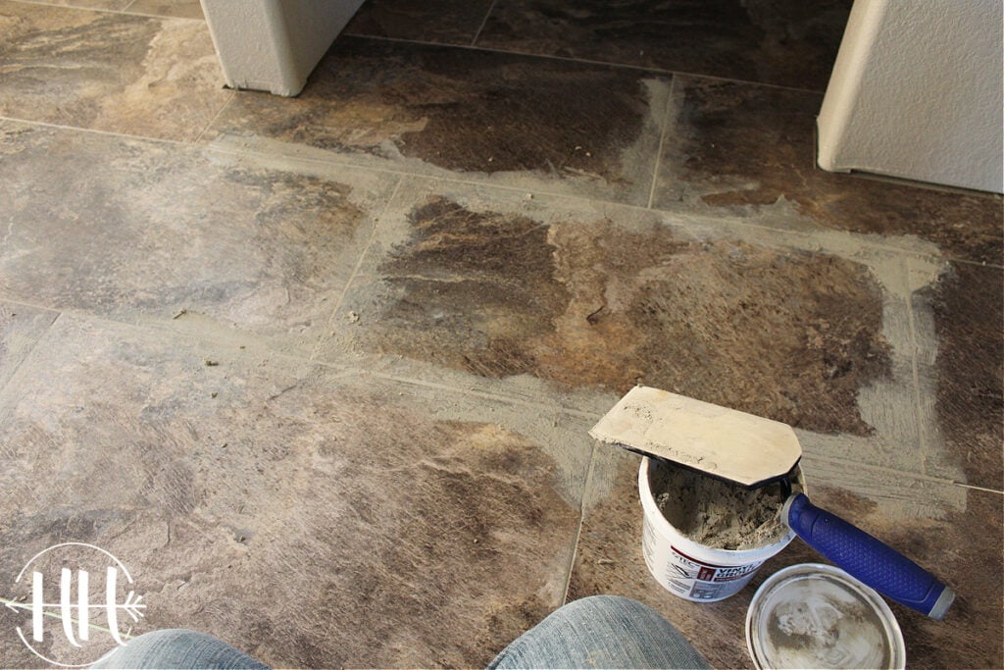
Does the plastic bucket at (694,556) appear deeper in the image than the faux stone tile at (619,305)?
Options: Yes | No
No
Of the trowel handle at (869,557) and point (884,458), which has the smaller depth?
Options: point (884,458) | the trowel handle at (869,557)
the trowel handle at (869,557)
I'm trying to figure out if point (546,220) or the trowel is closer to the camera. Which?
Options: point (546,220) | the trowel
the trowel
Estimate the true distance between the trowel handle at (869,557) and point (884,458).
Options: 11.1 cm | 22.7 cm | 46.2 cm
22.7 cm
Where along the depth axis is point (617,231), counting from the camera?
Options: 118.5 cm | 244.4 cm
118.5 cm
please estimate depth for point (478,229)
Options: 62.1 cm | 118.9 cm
118.9 cm
